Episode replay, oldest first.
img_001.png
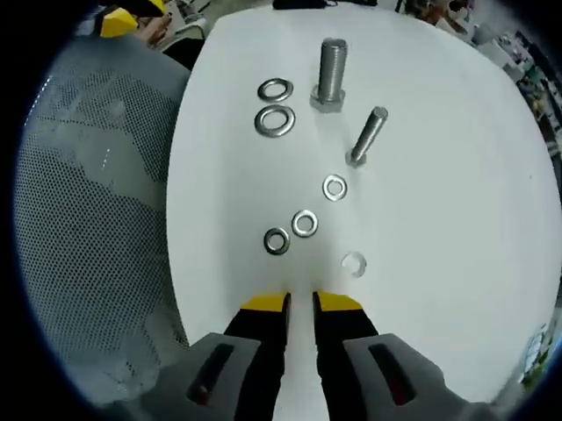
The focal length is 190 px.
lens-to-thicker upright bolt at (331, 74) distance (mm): 112
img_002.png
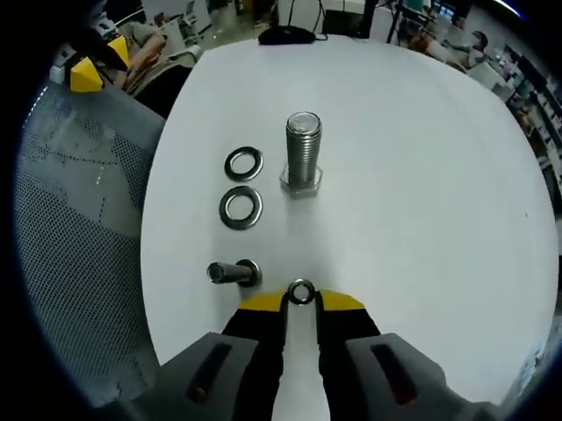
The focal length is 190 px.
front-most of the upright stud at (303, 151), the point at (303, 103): upright stud at (303, 151)
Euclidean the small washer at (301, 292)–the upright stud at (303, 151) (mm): 99
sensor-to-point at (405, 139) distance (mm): 176
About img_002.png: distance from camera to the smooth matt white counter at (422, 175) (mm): 161
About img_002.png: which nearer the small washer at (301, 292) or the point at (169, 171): small washer at (301, 292)
